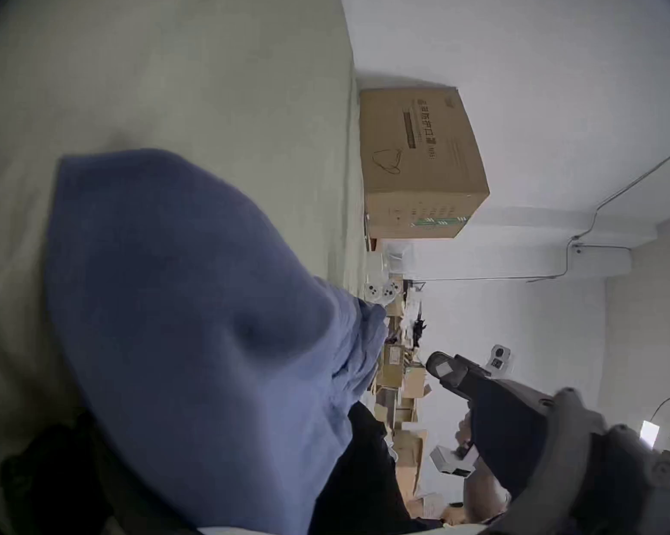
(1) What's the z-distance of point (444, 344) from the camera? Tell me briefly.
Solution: Maybe 3.14 metres.
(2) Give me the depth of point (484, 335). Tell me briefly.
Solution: Estimated at 3.04 metres.
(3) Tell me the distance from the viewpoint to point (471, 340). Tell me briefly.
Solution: Depth: 3.07 metres.
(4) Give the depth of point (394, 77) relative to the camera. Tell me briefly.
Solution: About 0.89 metres from the camera.
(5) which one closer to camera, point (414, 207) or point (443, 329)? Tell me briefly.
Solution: Point (414, 207).
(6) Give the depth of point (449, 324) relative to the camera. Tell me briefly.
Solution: I'd say 3.18 metres.
